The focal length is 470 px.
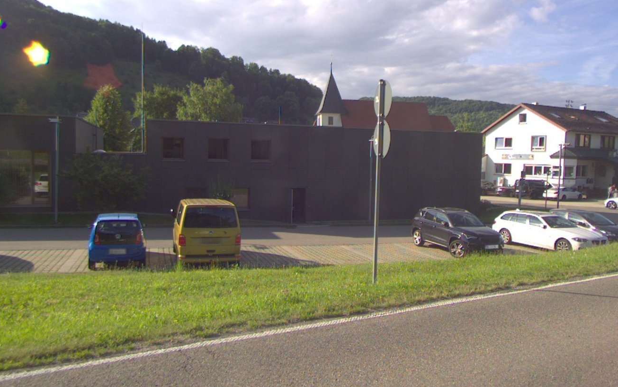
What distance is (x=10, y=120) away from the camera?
23.2 metres

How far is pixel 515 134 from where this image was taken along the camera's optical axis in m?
55.4

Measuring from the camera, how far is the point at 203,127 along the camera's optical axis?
26286mm

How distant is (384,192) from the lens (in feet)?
100.0

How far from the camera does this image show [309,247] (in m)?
17.7

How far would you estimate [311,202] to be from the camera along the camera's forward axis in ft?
94.9

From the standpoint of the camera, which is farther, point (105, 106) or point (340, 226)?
point (105, 106)

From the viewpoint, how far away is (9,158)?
31.5 m

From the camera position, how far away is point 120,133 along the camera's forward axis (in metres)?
51.8

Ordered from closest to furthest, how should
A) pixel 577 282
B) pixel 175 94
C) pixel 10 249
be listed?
1. pixel 577 282
2. pixel 10 249
3. pixel 175 94

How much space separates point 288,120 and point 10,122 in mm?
14703

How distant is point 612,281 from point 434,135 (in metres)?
24.7

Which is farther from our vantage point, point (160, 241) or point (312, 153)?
point (312, 153)

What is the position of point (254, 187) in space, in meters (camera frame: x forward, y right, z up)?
(27.63, -3.29, 0.36)

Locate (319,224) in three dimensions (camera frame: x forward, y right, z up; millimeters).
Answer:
(24578, 546, -1570)

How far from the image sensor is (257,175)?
27.6 metres

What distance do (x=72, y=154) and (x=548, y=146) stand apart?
158ft

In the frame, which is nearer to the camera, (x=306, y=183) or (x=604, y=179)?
(x=306, y=183)

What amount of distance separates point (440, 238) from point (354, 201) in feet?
39.5

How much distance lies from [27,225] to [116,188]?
4.21 m

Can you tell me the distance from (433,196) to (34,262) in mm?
24588

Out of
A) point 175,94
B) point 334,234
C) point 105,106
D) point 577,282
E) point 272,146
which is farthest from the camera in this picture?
point 175,94

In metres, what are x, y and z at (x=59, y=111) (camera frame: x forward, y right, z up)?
(23.83, -12.98, 4.12)
